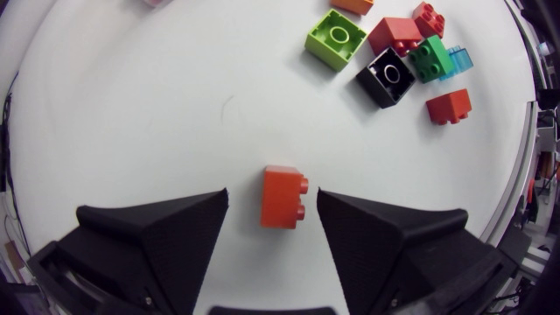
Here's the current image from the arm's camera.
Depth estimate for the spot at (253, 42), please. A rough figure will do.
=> 13 cm.
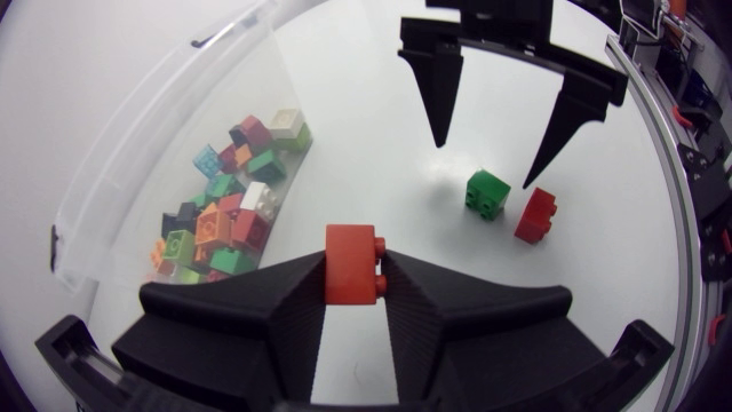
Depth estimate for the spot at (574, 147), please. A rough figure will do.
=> 20 cm.
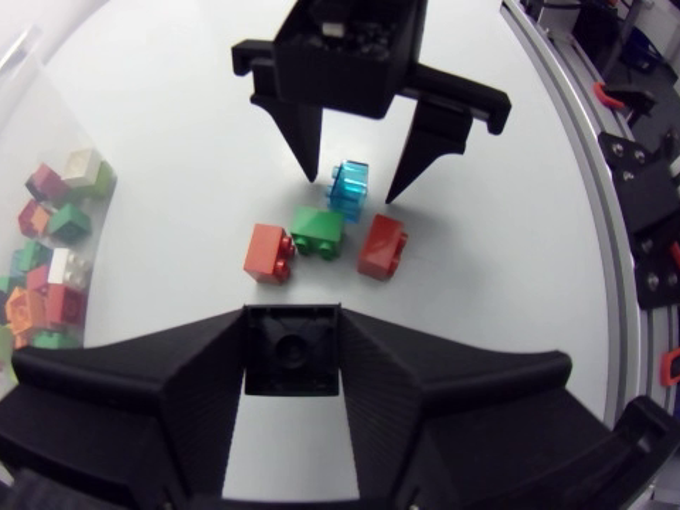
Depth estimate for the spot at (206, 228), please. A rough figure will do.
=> 23 cm.
